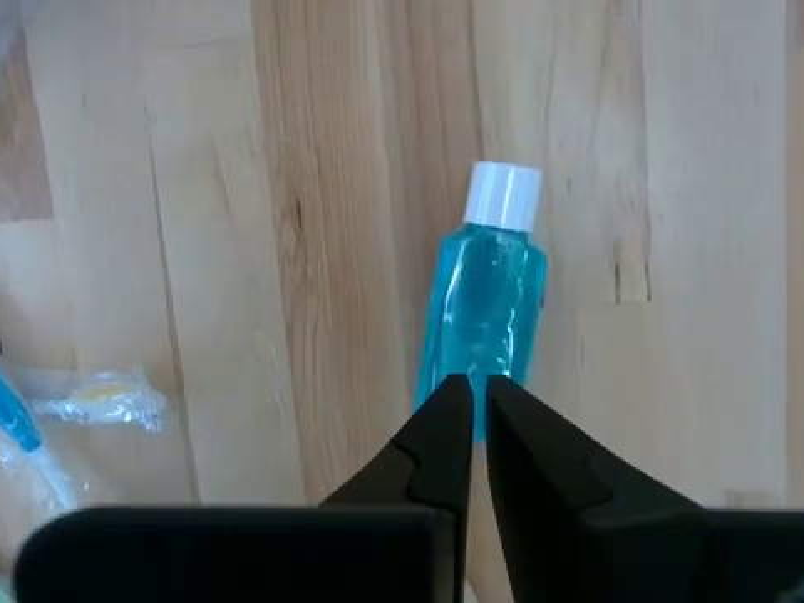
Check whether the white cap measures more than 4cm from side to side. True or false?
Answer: False.
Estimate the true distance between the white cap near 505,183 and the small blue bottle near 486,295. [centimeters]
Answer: 3.5cm.
